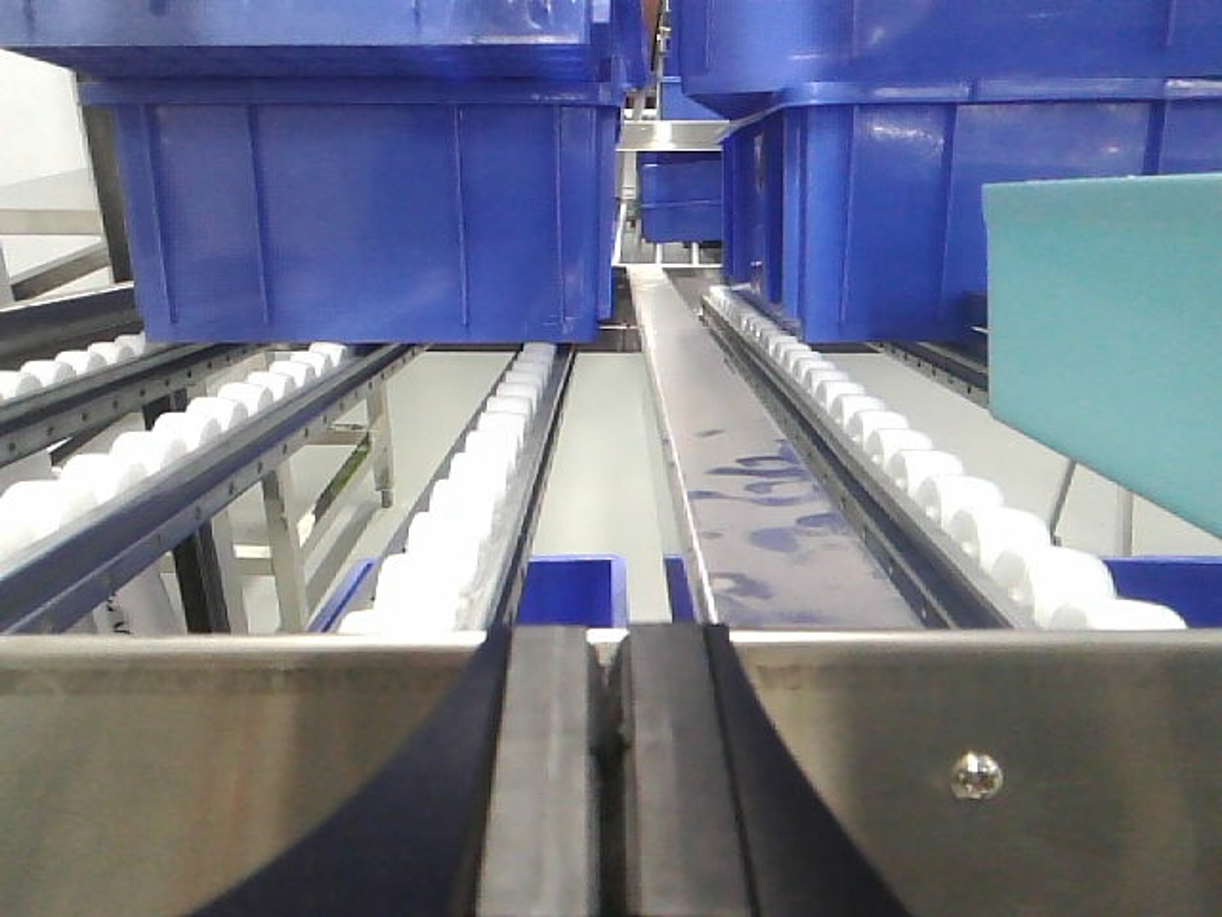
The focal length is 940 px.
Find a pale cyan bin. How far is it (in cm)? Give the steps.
Pixel: (1104, 266)
Opposite edges: (1103, 180), (1103, 472)
Size in pixels = 472 - 180 = 292 px
Actual size ~ 10.5 cm
Distance = focal length * actual size / size in pixels = 940 * 10.5 / 292 = 33.8 cm
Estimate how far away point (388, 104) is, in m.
0.602
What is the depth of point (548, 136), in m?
0.611
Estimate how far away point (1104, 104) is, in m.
0.588
